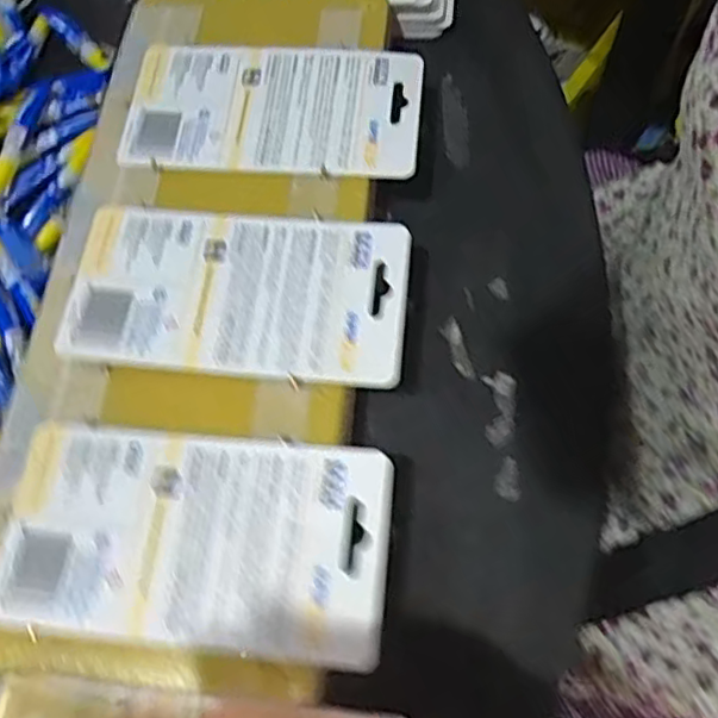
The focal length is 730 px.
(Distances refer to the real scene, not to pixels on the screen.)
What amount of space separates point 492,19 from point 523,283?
0.647 feet

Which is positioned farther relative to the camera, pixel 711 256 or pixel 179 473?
pixel 179 473

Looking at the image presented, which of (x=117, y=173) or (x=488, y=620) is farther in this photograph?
(x=117, y=173)

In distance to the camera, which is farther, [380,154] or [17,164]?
[17,164]

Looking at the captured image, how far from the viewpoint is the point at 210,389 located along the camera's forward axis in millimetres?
353

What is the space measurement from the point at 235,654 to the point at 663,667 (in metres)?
0.229

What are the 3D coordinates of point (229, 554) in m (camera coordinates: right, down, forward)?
(-0.057, 0.085, 0.327)

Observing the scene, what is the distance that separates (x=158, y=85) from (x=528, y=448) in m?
0.300

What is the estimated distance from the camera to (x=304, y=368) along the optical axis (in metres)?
0.354

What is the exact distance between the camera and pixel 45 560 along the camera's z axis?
1.089 ft

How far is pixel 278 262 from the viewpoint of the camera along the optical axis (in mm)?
379

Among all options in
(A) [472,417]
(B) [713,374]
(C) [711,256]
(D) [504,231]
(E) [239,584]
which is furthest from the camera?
(D) [504,231]

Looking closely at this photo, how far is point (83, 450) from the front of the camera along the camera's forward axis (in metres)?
0.347

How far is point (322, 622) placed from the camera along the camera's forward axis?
312mm

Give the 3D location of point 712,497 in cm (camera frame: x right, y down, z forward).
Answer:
(16.3, 6.3, 34.3)

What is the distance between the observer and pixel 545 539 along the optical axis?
14.10 inches

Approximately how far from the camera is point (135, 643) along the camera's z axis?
1.029 ft

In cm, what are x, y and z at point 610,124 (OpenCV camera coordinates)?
(30.3, -28.3, 86.5)

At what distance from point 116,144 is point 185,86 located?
0.054 metres

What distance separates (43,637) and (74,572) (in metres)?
0.028

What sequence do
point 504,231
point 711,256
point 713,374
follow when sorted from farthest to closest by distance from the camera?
point 504,231
point 713,374
point 711,256

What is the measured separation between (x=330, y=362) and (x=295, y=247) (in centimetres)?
6.8

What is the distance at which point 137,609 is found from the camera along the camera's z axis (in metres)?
0.322
